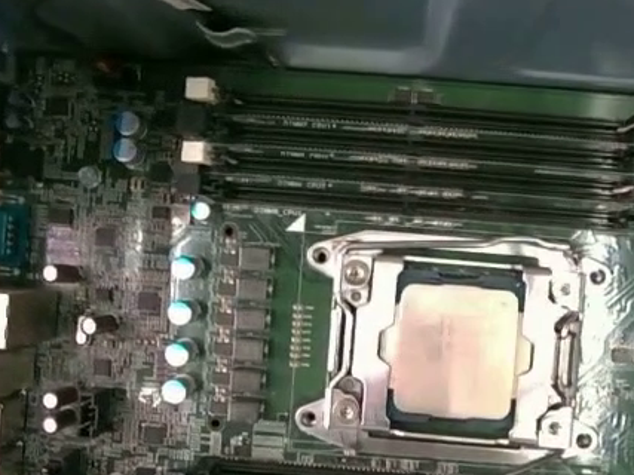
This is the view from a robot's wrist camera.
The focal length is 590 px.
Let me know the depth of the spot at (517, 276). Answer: 0.190 m
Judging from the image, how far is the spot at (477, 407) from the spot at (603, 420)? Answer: 0.046 m
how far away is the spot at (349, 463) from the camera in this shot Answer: 0.196 m
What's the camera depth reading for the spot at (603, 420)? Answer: 0.190 m
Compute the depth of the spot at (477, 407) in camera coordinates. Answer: 0.186 m
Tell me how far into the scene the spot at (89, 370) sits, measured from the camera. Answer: 0.206 m
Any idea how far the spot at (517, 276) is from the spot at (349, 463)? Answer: 0.085 m
